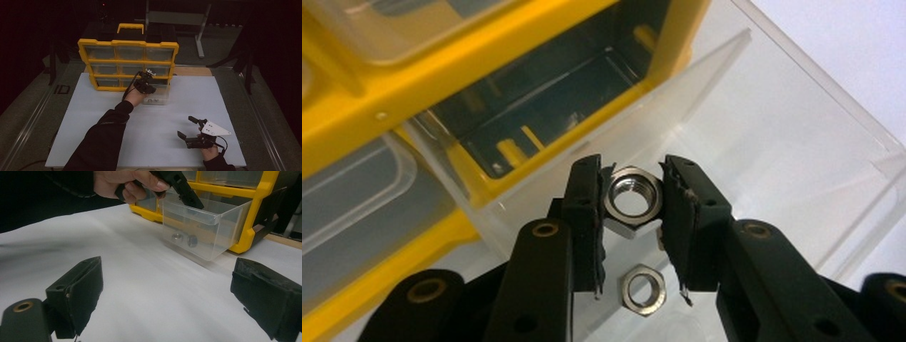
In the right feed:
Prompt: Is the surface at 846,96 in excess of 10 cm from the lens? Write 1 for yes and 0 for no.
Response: 1

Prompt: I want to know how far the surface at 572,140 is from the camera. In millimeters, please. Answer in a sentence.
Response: The surface at 572,140 sits 175 mm from the camera.

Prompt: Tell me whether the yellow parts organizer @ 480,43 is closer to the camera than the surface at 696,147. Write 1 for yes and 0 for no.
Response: 1

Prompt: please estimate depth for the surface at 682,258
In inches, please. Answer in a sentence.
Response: From the lens, the surface at 682,258 is about 3.3 in away.

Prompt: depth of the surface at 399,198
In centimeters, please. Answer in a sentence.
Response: Seen from the camera, the surface at 399,198 lies at a depth of 11.7 cm.

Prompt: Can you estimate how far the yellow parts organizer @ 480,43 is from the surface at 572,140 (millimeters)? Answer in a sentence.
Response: The segment joining the surface at 572,140 and the yellow parts organizer @ 480,43 has a length of 99 mm.

